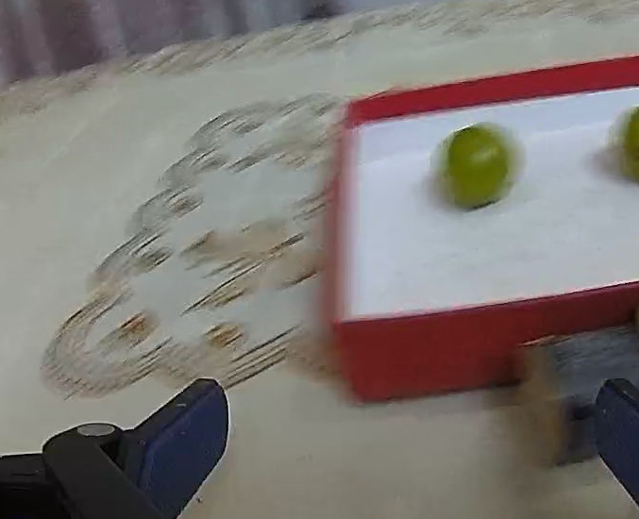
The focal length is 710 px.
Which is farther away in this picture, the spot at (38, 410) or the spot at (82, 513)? spot at (38, 410)
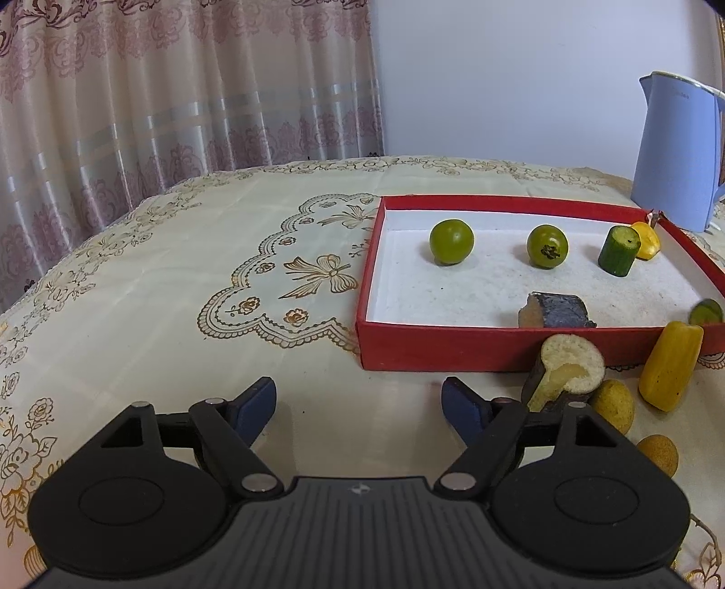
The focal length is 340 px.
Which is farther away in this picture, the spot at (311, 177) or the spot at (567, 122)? spot at (567, 122)
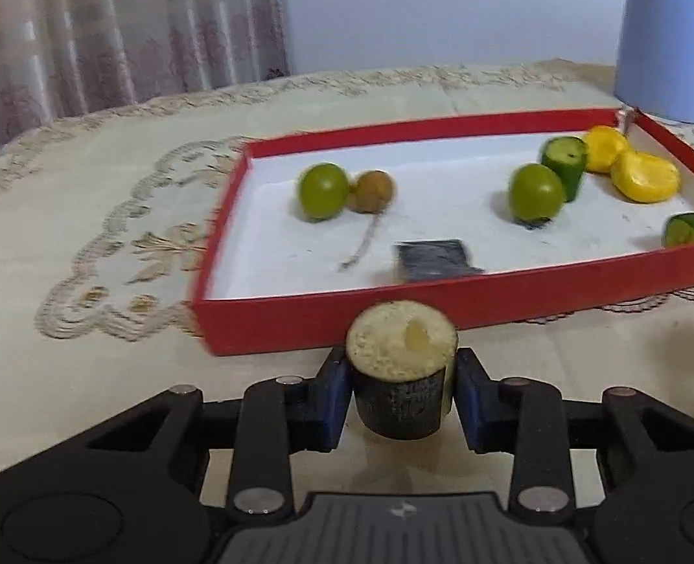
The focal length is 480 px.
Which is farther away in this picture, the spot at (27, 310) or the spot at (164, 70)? spot at (164, 70)
